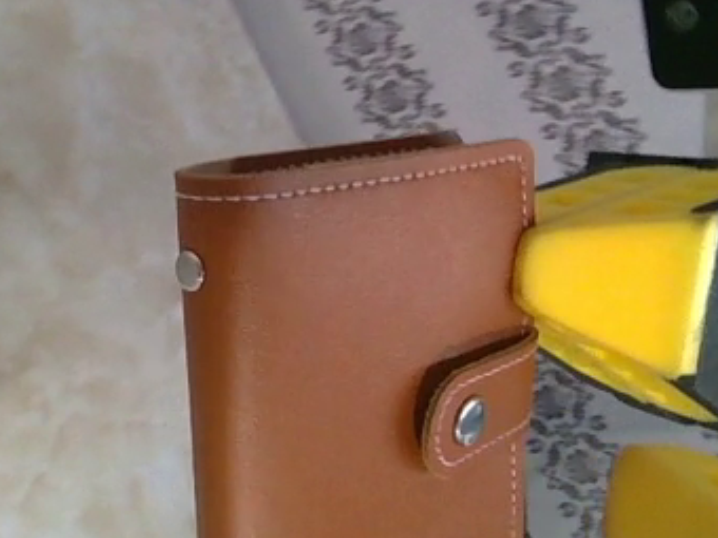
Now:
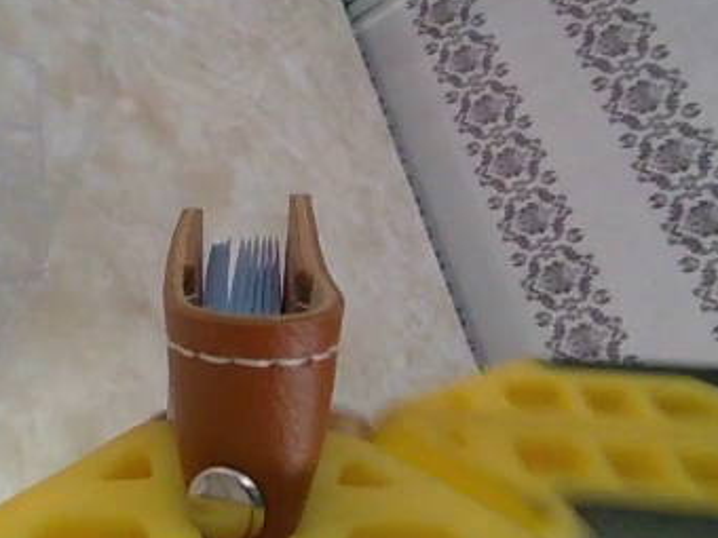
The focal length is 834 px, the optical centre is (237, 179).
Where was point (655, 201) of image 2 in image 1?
[482, 9]
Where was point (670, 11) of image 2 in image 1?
out of view
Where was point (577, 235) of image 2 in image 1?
[409, 51]
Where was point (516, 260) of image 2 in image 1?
[349, 84]
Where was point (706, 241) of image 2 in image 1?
[532, 44]
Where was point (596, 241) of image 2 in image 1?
[428, 56]
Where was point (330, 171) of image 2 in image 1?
[164, 4]
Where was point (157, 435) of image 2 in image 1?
moved
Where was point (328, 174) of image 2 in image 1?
[162, 6]
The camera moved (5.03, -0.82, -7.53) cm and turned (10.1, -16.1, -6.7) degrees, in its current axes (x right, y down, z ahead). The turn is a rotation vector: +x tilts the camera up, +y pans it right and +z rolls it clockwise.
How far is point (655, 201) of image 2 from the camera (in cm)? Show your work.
Same point in image 1: (482, 9)
Lens distortion: small
Without the rotation = (482, 9) rotated by (-10.1, 16.1, 6.7) degrees = (772, 194)
Parallax in x = 772 − 655 = 117 px
Pixels from centre = 772 − 237 = 535 px
Depth = (focal length × move right − pixels from centre × move ahead) / parallax = (834 × 5.03 − 535 × (-7.53)) / 117 = (4195.02 − (-4028.55)) / 117 = 8223.57 / 117 = 70.3 cm
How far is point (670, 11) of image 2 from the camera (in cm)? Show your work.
Same point in image 1: out of view, so can't triangulate
Depth ≈ 72.5 cm
